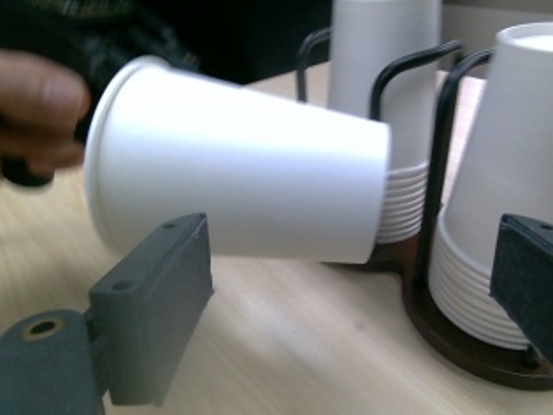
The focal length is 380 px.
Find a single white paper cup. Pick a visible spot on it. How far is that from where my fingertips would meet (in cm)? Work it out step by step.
Where the fingertips would meet: pixel (346, 240), depth ≈ 11.2 cm
Single white paper cup: pixel (244, 176), depth ≈ 12.9 cm
Ahead = object depth - fingertip depth = 12.9 - 11.2 = 1.7 cm
Right of the fingertips ≈ -3.3 cm
Down from the fingertips ≈ -2.0 cm
Distance = √(ahead² + right² + down²) = √(1.7² + (-3.3)² + (-2.0)²) = 4.2 cm
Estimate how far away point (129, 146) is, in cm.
12.6
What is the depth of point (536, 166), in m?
0.137
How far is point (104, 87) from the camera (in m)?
0.142
